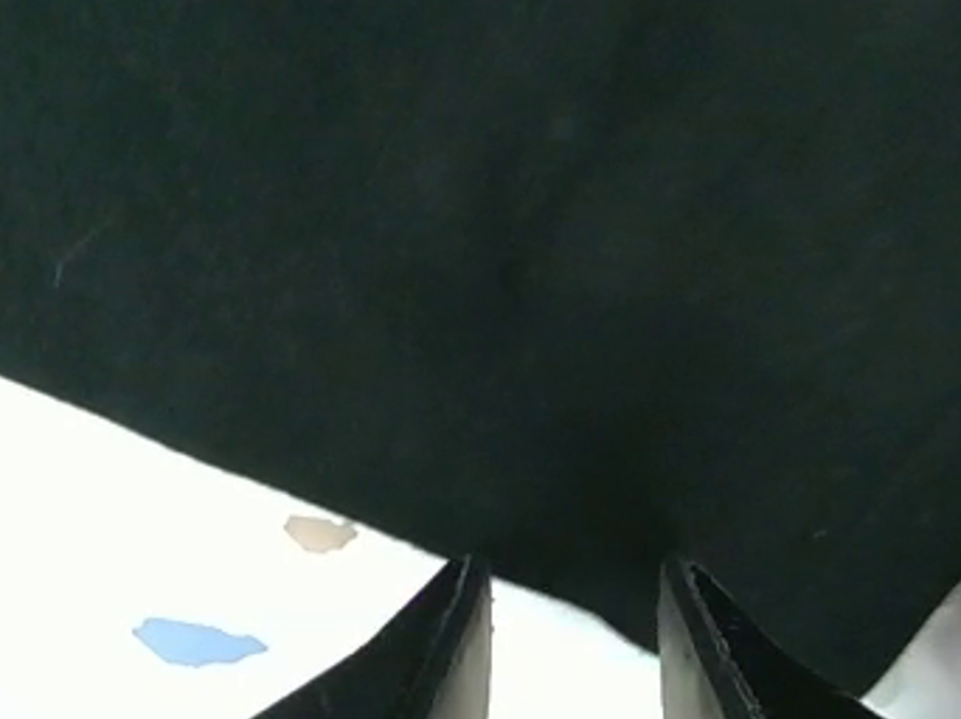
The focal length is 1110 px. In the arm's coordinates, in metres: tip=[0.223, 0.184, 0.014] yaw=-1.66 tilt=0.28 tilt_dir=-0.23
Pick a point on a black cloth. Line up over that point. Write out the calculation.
Black cloth: pixel (569, 164)
Where the gripper would land: (569, 541)
Offset right in the image ≈ 0.000 m
Offset up in the image ≈ 0.055 m
Image right, in the arm's axes = (cos(yaw), sin(yaw)) = (cos(-1.66), sin(-1.66)) = (-0.089, -0.996)
Image up, in the arm's axes = (-sin(yaw), cos(yaw)) = (0.996, -0.089)
Move = offset right * image right + offset up * image up = 0.000 * (-0.089, -0.996) + 0.055 * (0.996, -0.089) = (0.055, -0.005) m
New position = tip + move = (0.223, 0.184) + (0.055, -0.005) = (0.278, 0.179) m
Distance to move = sqrt(0.055^2 + (-0.005)^2) = 0.055 m
Lined up already (within 0.02 m)? 0.055 >= 0.02, so no
